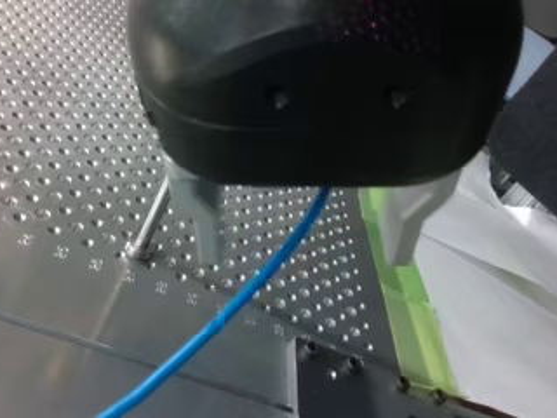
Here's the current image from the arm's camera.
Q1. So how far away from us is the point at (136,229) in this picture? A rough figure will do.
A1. 34cm

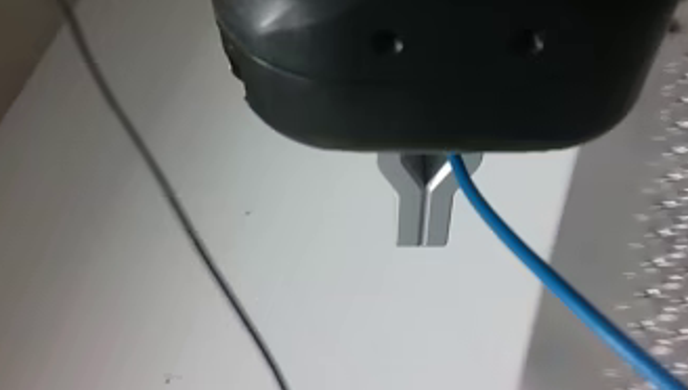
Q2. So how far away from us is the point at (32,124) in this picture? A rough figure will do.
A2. 216cm

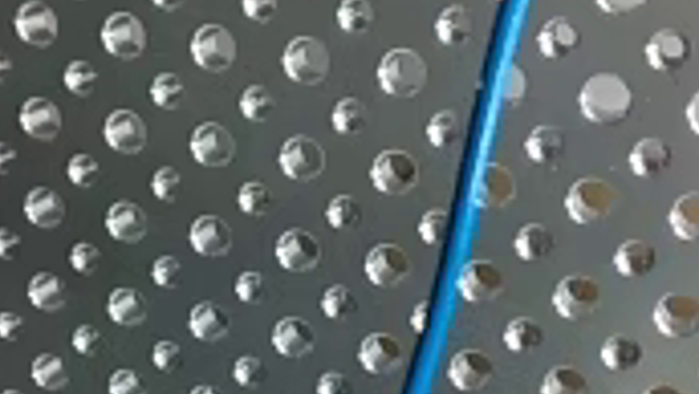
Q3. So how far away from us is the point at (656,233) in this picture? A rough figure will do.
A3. 23cm

